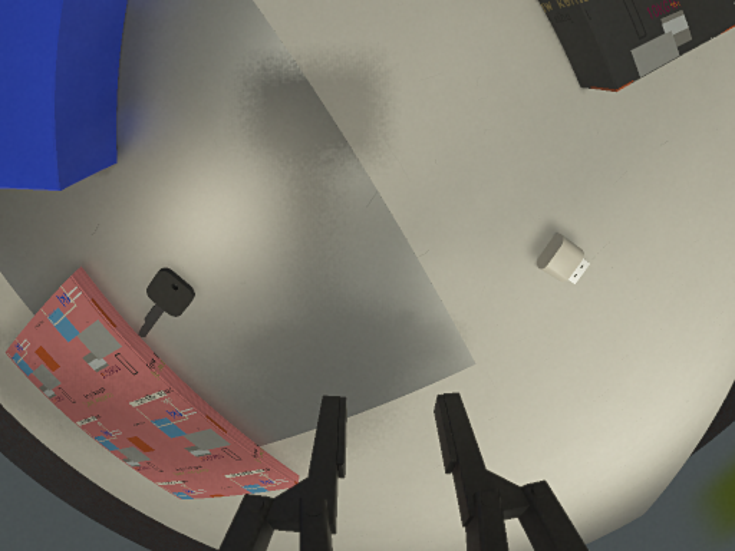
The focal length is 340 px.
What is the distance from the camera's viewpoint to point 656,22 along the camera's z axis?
0.077 metres

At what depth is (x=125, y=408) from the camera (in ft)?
0.645

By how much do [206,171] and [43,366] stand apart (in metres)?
0.220

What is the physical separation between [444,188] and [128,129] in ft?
0.472

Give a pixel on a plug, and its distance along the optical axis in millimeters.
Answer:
(563, 260), 153 millimeters

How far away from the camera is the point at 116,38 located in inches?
3.63

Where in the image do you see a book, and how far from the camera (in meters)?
[137, 399], 0.191 meters

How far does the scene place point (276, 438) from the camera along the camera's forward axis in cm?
23.0

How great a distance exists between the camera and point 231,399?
20.6 cm

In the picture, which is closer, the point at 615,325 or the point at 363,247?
the point at 363,247

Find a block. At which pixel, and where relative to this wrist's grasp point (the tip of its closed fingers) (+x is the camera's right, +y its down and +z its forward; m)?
[59, 91], offset (-0.115, -0.107, -0.037)

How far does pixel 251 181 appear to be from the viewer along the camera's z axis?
13.6 centimetres

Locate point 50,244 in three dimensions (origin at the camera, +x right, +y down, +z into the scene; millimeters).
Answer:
(-185, -18, 141)

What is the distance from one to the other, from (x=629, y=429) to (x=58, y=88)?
20.17 inches

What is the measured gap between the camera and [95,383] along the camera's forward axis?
0.184m

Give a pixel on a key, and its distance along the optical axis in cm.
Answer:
(167, 297), 15.9 cm

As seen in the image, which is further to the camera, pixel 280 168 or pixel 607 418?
pixel 607 418

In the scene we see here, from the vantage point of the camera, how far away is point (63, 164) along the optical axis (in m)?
0.087

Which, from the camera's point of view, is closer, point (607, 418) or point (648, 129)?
point (648, 129)

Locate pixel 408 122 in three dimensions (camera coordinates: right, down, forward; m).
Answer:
(0.016, -0.061, 0.127)

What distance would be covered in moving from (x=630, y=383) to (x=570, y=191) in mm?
211
